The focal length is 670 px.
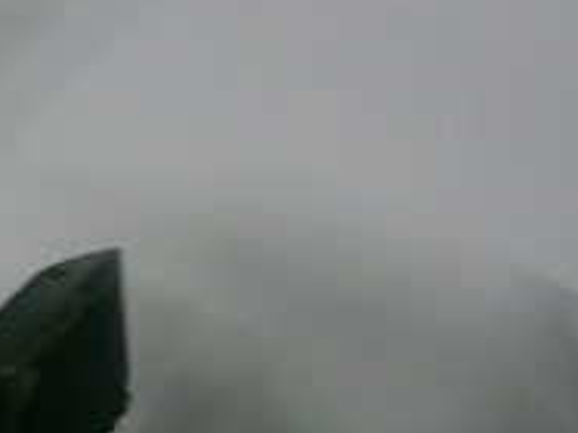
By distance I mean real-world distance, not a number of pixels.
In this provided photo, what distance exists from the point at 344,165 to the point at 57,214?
0.195 ft

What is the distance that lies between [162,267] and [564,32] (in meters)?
0.11

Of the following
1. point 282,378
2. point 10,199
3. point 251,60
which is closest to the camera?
point 282,378

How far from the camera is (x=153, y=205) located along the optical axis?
136 millimetres

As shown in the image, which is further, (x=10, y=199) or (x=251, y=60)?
(x=251, y=60)

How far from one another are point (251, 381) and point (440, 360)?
3.3 centimetres

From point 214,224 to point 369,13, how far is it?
0.237 ft

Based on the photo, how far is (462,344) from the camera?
0.390 ft

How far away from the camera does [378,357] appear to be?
11.8cm

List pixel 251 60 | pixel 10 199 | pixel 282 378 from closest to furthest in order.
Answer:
pixel 282 378 < pixel 10 199 < pixel 251 60

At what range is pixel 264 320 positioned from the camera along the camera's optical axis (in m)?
0.12

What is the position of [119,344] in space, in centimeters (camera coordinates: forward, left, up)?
(8.9, 2.3, -1.7)

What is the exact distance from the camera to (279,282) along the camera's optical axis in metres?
0.13

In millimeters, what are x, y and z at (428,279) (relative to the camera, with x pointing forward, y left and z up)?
(127, -26, -12)

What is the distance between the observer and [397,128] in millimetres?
148

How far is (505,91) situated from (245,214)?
0.07m

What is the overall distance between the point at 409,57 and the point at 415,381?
81mm

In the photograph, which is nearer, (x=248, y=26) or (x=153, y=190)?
(x=153, y=190)

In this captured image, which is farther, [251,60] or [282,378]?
[251,60]

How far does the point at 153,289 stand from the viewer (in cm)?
12.5

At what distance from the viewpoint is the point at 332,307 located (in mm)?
123

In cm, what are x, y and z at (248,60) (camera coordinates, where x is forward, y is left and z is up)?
(16.1, 0.9, 3.6)

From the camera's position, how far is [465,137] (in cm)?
14.7
